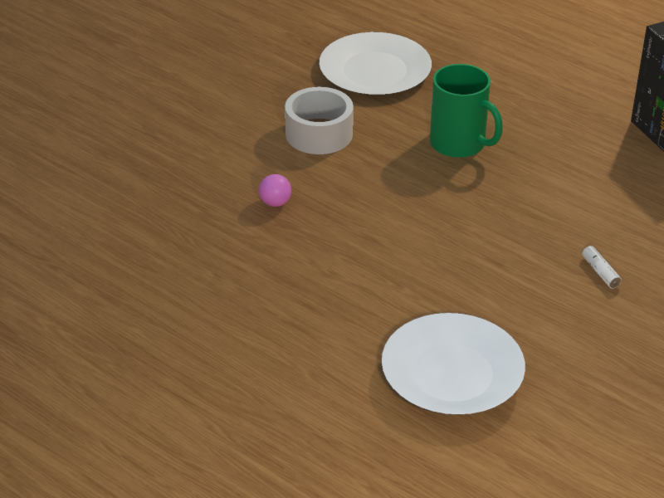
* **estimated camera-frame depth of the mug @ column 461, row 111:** 2.01 metres
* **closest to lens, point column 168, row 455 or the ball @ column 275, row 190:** point column 168, row 455
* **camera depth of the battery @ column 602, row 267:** 1.86 metres
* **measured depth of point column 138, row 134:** 2.09 metres
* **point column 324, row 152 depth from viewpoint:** 2.06 metres
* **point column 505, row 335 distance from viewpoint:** 1.76 metres
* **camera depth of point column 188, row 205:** 1.97 metres
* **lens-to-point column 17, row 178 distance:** 2.02 metres
